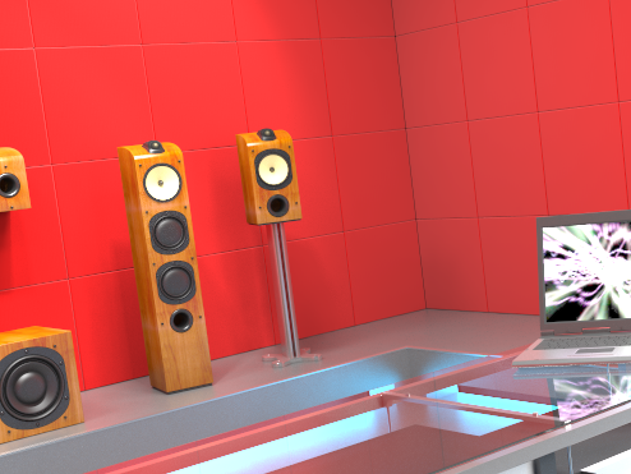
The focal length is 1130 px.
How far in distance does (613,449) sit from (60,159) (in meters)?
3.52

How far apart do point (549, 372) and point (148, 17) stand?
3557 mm

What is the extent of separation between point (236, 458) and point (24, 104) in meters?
3.40

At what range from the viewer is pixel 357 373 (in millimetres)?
4995

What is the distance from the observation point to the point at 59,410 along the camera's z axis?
14.5 ft

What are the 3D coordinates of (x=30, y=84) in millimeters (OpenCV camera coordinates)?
(-1204, -645, 5005)

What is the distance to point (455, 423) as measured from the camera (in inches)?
76.2

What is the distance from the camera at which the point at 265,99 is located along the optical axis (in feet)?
18.6

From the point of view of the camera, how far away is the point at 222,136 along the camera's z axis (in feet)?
18.2

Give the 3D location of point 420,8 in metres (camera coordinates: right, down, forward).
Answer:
(0.55, -1.20, 5.95)

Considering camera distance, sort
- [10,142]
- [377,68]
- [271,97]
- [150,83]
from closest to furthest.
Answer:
[10,142], [150,83], [271,97], [377,68]

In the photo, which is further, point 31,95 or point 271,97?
point 271,97

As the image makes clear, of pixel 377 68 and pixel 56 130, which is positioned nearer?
pixel 56 130

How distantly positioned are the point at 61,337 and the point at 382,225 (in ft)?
7.13

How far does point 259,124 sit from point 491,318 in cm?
150

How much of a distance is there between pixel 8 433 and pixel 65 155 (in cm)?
134

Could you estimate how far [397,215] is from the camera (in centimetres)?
615

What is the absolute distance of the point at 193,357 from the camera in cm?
483

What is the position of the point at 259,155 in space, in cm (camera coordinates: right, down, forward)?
(-24, -36, 503)

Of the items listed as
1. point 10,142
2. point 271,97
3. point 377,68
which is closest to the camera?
point 10,142

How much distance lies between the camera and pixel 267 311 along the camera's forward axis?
5.67m

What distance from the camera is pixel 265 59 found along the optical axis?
18.6ft
